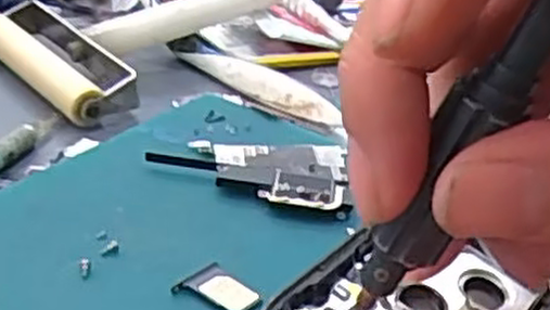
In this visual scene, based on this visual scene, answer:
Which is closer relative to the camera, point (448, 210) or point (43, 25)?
point (448, 210)

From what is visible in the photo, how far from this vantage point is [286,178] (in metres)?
0.243

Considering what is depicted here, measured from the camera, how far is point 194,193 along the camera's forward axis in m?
0.246

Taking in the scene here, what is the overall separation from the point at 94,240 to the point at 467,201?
11.4cm

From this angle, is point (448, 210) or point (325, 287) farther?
point (325, 287)

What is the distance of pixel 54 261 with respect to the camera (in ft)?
0.682

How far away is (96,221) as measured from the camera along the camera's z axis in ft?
0.734

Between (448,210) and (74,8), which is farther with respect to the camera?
(74,8)

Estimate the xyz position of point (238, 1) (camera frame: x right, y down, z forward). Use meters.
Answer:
(-0.016, -0.068, 0.370)

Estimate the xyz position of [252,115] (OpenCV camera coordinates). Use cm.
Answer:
(-0.8, -1.4, 29.1)

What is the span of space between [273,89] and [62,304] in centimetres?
15.9

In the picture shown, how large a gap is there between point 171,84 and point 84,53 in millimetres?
37

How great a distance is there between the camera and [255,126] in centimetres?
28.4

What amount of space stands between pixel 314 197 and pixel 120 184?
5.6 cm

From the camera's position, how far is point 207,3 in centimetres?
36.3

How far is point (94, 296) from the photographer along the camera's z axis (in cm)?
19.9

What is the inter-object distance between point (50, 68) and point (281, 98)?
8.9 centimetres

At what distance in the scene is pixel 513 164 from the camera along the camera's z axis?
133mm

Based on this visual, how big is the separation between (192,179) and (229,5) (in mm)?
137

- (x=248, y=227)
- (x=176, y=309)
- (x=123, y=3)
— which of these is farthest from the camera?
(x=123, y=3)

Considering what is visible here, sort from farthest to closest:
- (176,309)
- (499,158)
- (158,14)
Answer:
(158,14)
(176,309)
(499,158)

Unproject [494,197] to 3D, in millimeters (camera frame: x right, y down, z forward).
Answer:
(36, 7, 133)

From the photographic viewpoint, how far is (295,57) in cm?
37.7
